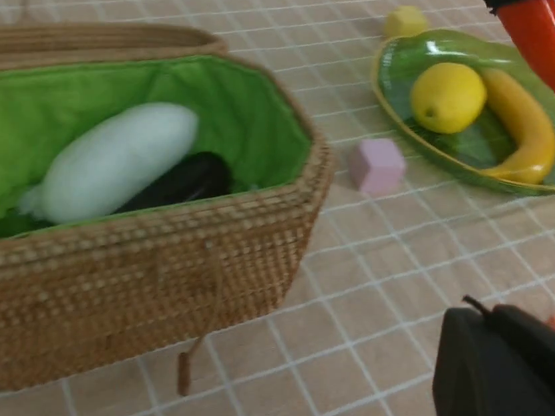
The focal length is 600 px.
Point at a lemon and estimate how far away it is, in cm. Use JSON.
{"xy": [449, 92], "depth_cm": 58.9}
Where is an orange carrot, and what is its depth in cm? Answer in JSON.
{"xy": [529, 17], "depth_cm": 33.4}
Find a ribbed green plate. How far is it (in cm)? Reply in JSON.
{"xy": [471, 150], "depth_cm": 63.1}
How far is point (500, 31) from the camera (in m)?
0.832
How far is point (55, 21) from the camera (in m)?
0.670
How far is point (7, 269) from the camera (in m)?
0.287
